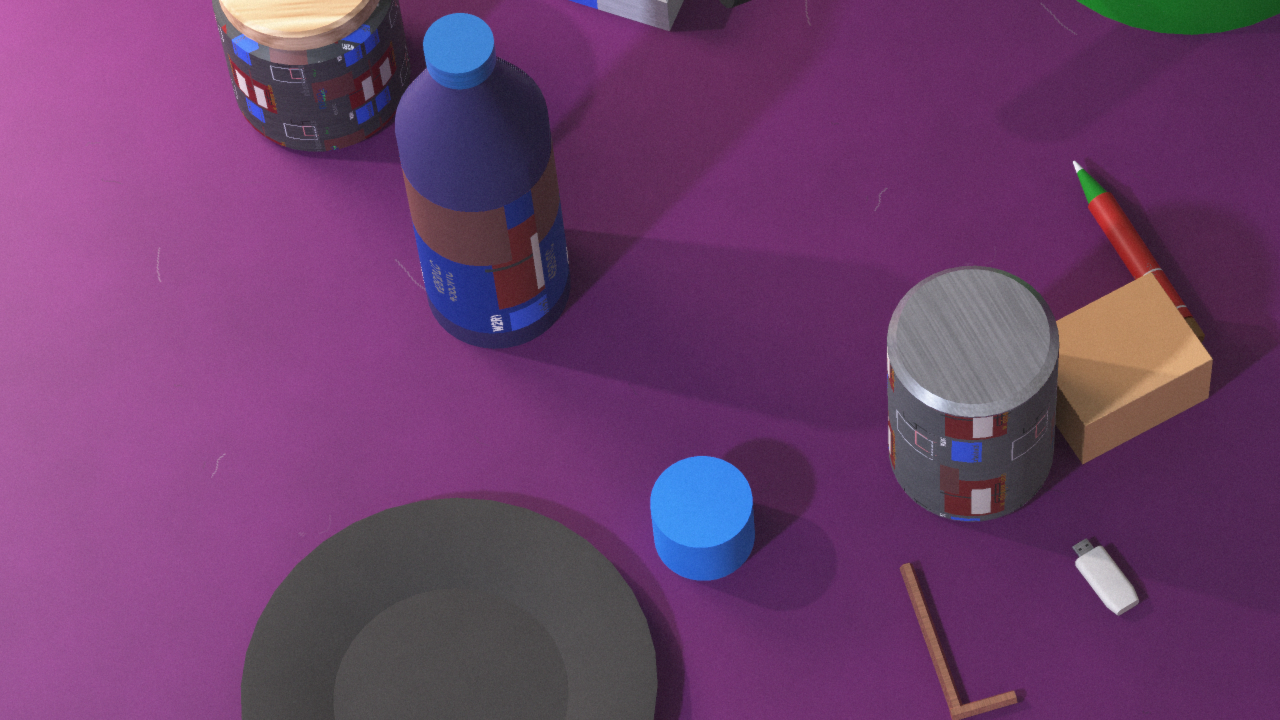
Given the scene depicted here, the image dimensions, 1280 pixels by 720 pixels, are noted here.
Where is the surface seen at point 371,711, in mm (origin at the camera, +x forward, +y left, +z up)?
(2075, 118, -155)

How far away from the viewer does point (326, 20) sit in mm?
2128

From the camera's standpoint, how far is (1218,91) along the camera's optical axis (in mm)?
2206

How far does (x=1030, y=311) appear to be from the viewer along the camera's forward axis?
6.664 ft

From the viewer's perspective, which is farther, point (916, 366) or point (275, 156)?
point (275, 156)

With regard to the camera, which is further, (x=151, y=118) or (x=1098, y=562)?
(x=151, y=118)

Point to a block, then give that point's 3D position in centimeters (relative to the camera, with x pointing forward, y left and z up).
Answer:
(1126,367), at (209.7, -21.6, -0.3)

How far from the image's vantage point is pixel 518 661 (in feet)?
6.833

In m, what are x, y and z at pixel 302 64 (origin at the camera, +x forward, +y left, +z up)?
(2.141, 0.153, 0.134)

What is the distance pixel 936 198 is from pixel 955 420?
0.645 ft

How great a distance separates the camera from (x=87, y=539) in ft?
6.979

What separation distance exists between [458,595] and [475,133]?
0.218 metres

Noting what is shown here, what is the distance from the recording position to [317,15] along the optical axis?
2130 mm

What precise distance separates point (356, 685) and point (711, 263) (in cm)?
26.4

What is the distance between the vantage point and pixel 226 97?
7.328 ft

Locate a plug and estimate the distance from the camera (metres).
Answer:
(1105,577), 2.084 metres

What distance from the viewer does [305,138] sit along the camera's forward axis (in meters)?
2.200

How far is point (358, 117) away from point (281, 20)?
8.1 centimetres
